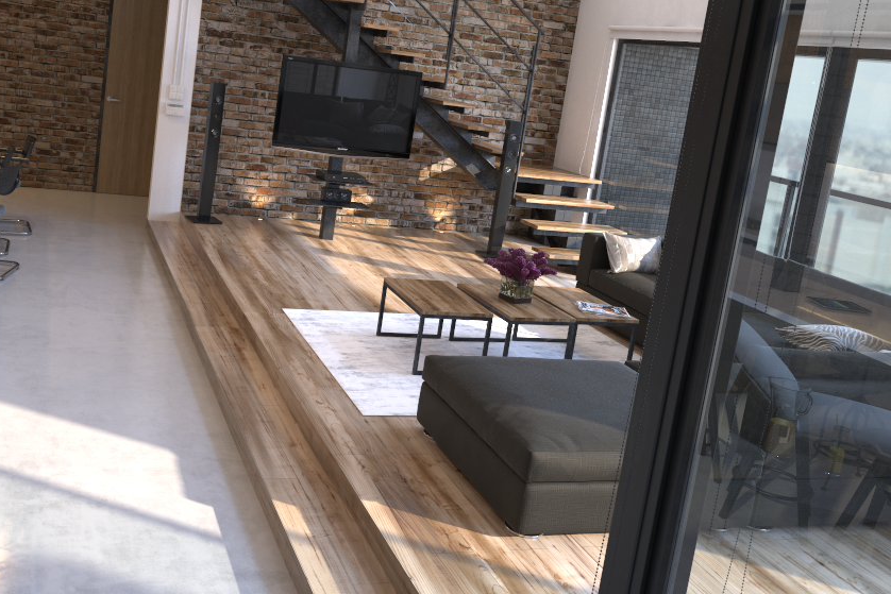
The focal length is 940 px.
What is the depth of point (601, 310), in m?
5.321
